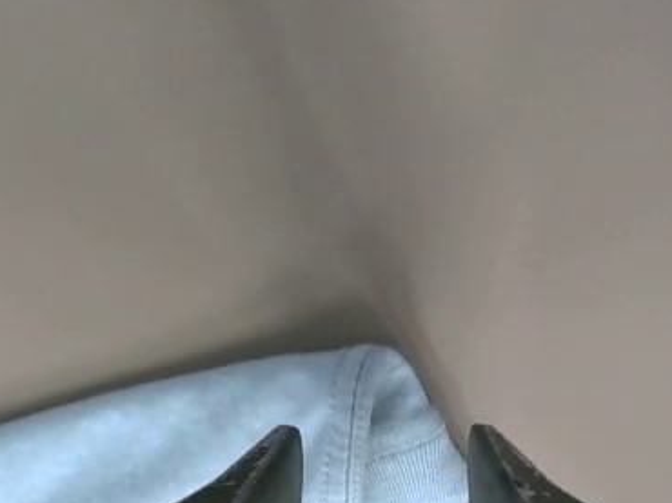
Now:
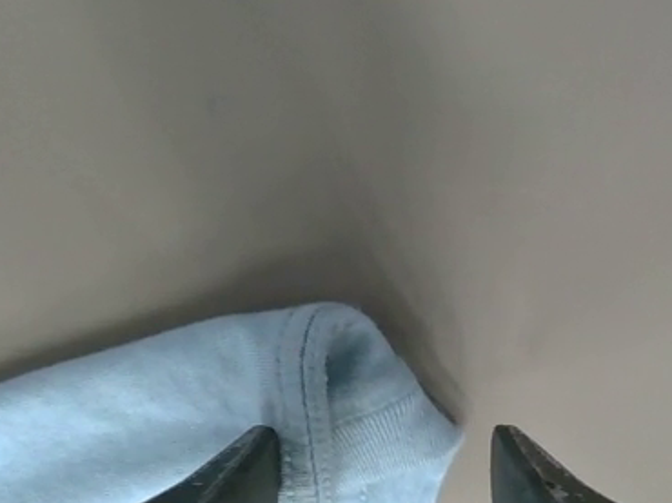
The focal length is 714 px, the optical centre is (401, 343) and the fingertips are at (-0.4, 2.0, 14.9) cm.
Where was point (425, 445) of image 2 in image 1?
[448, 484]
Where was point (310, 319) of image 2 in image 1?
[362, 360]
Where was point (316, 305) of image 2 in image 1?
[367, 348]
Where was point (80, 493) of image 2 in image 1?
[142, 501]
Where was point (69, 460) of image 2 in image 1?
[134, 471]
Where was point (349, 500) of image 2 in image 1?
out of view
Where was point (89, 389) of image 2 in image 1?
[162, 407]
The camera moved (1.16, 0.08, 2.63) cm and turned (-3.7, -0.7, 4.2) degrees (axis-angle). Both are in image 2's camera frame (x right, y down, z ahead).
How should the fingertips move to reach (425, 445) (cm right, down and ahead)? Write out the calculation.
Same point in image 1: (448, 484)
Lens distortion: small
Without the rotation = (448, 484) rotated by (3.7, 0.7, -4.2) degrees = (465, 433)
Parallax in x = 465 − 425 = 40 px
Pixels from centre = 465 − 401 = 64 px
Depth = (focal length × move right − pixels from centre × move ahead) / parallax = (714 × 1.16 − 64 × 2.63) / 40 = (828.24 − 168.32) / 40 = 659.92 / 40 = 16.5 cm
Right of the camera = (x − centre x) × depth / focal length = (425 − 401) × 16.5 / 714 = 0.6 cm
Down from the camera = (y − centre y) × depth / focal length = (445 − 343) × 16.5 / 714 = 2.4 cm
From the fingertips = (right, down, depth) − fingertips = (0.6, 2.4, 16.5) − (-0.4, 2.0, 14.9) = (1.0, 0.4, 1.6) cm
Would the fingertips close on that exact spot? maybe
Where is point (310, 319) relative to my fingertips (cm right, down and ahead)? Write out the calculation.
Same point in image 1: (362, 360)
Lens distortion: small
Without the rotation = (362, 360) rotated by (3.7, 0.7, -4.2) degrees = (370, 316)
Parallax in x = 370 − 310 = 60 px
Pixels from centre = 370 − 401 = -31 px
Depth = (focal length × move right − pixels from centre × move ahead) / parallax = (714 × 1.16 − (-31) × 2.63) / 60 = (828.24 − (-81.53)) / 60 = 909.77 / 60 = 15.2 cm
Right of the camera = (x − centre x) × depth / focal length = (310 − 401) × 15.2 / 714 = -1.9 cm
Down from the camera = (y − centre y) × depth / focal length = (319 − 343) × 15.2 / 714 = -0.5 cm
From the fingertips = (right, down, depth) − fingertips = (-1.9, -0.5, 15.2) − (-0.4, 2.0, 14.9) = (-1.5, -2.5, 0.3) cm
Would the fingertips close on that exact spot? no
